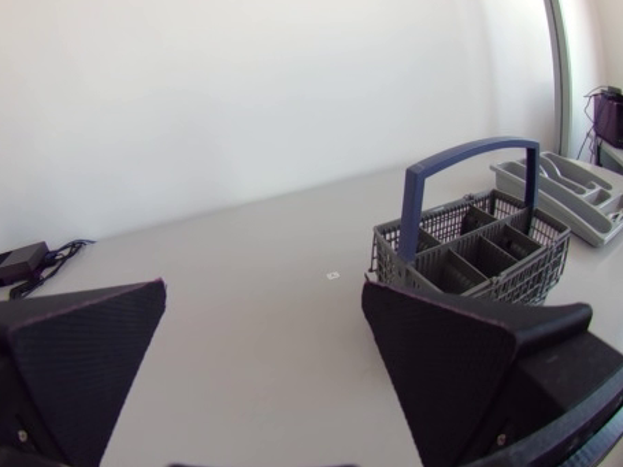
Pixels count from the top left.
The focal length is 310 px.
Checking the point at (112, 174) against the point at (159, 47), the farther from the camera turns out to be the point at (112, 174).
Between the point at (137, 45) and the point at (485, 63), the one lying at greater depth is the point at (485, 63).
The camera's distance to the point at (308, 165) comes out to eighty-one centimetres.
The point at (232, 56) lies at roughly sixty-three centimetres from the camera.
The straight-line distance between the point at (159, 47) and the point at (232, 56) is eighteen centimetres.
